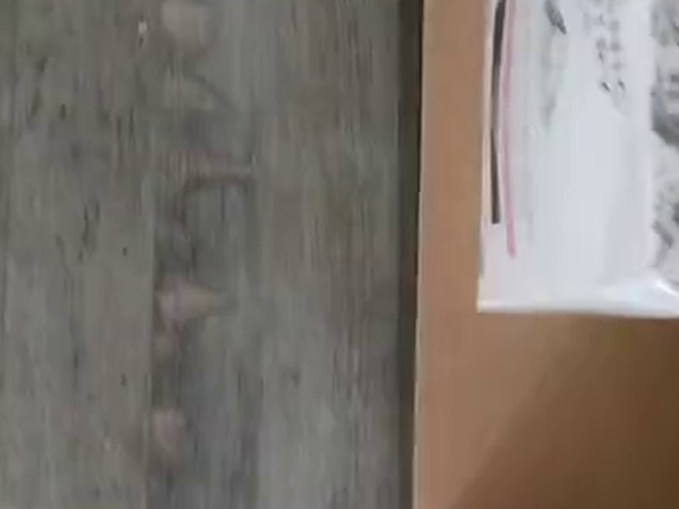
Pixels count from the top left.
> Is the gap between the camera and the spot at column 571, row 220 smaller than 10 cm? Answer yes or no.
no
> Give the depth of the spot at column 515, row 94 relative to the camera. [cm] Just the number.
32.5
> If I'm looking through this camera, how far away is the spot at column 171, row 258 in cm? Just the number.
45.8
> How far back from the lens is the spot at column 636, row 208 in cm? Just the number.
22.1
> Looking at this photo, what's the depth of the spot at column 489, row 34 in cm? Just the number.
38.5
